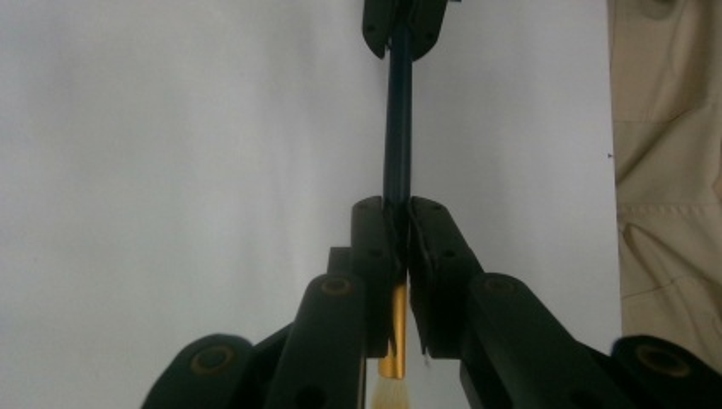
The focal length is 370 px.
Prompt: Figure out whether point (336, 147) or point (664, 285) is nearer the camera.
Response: Point (336, 147).

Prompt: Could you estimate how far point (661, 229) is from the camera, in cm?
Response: Approx. 27.4 cm.

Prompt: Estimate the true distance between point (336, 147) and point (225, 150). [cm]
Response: Approx. 4.9 cm.

